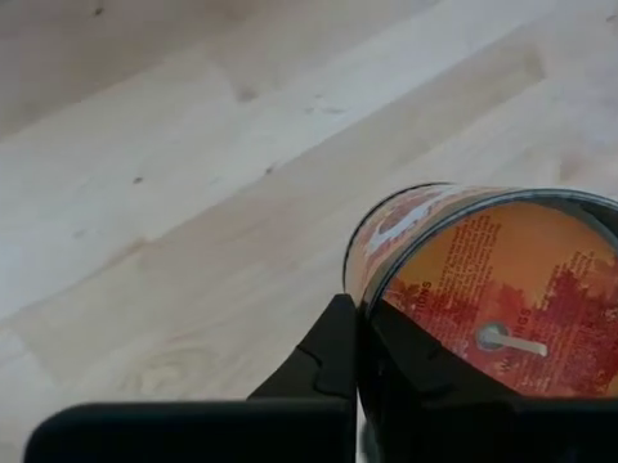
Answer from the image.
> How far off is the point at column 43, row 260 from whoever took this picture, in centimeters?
25 centimeters
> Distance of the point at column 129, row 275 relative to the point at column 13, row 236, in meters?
0.07 meters
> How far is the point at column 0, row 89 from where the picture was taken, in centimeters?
24 centimeters
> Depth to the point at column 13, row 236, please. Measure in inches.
10 inches
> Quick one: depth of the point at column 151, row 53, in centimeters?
26 centimeters
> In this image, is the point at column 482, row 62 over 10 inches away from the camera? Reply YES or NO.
YES
